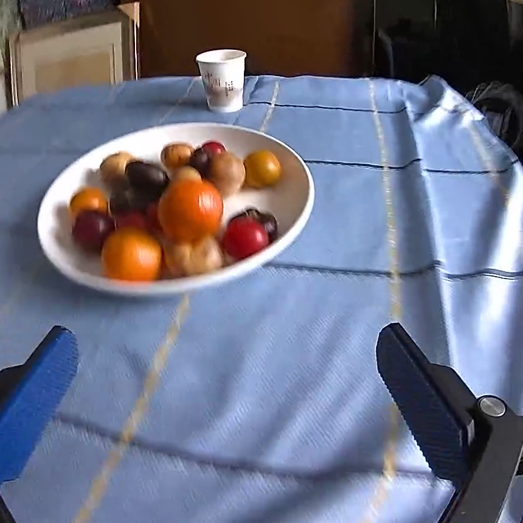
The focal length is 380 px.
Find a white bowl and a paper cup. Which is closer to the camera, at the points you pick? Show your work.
White bowl: at (288, 199), depth ≈ 34.1 cm
Paper cup: at (221, 67), depth ≈ 50.0 cm
Depths: 34.1 < 50.0
Answer: white bowl
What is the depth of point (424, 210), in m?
0.320
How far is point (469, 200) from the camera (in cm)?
33.7
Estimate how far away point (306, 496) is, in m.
0.163
